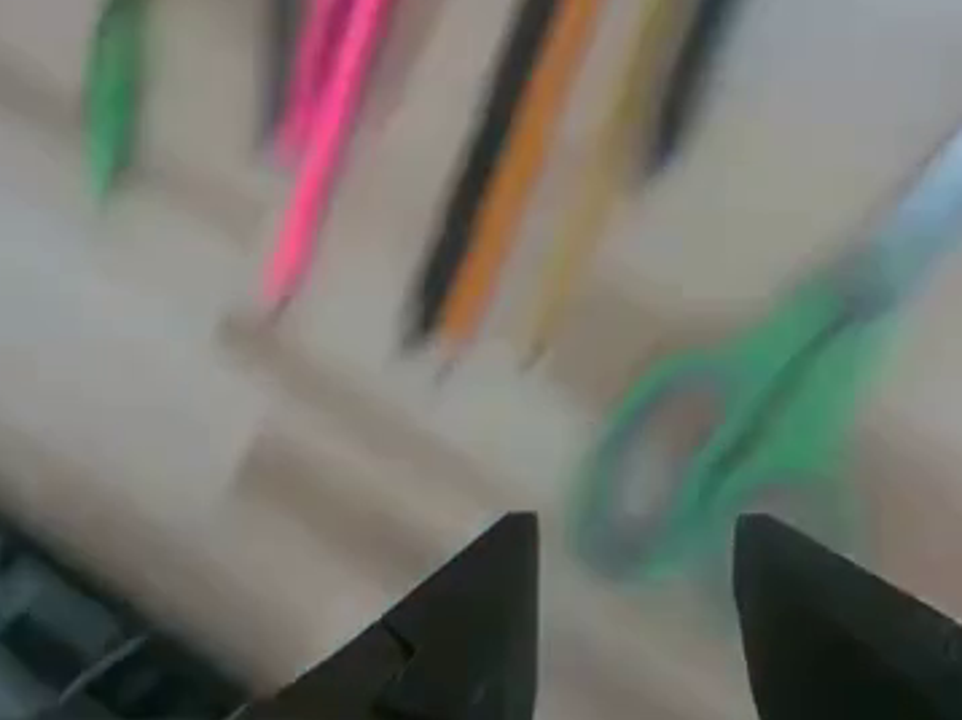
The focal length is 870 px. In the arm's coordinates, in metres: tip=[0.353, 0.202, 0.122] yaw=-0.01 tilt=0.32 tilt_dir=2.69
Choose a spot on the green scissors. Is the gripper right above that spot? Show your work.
Green scissors: at (759, 396)
Spot straight below the gripper: (735, 363)
Offset right in the picture ≈ 0.007 m
Offset up in the picture ≈ -0.008 m
Picture right, in the arm's axes = (cos(yaw), sin(yaw)) = (cos(-0.01), sin(-0.01)) = (1.000, -0.010)
Picture up, in the arm's axes = (-sin(yaw), cos(yaw)) = (0.010, 1.000)
Move = offset right × picture right + offset up × picture up = 0.007 × (1.000, -0.010) + (-0.008) × (0.010, 1.000) = (0.007, -0.008) m
New position = tip + move = (0.353, 0.202) + (0.007, -0.008) = (0.360, 0.194) m
Length of the move = √(0.007² + (-0.008)²) = 0.011 m
Lined up (within 0.02 m)? 0.011 < 0.02, so yes
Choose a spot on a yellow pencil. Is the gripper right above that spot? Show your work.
Yellow pencil: at (616, 154)
Spot straight below the gripper: (735, 363)
Offset right in the picture ≈ -0.035 m
Offset up in the picture ≈ 0.054 m
Picture right, in the arm's axes = (cos(yaw), sin(yaw)) = (cos(-0.01), sin(-0.01)) = (1.000, -0.010)
Picture up, in the arm's axes = (-sin(yaw), cos(yaw)) = (0.010, 1.000)
Move = offset right × picture right + offset up × picture up = -0.035 × (1.000, -0.010) + 0.054 × (0.010, 1.000) = (-0.034, 0.054) m
New position = tip + move = (0.353, 0.202) + (-0.034, 0.054) = (0.319, 0.256) m
Length of the move = √((-0.034)² + 0.054²) = 0.064 m
Lined up (within 0.02 m)? 0.064 ≥ 0.02, so no
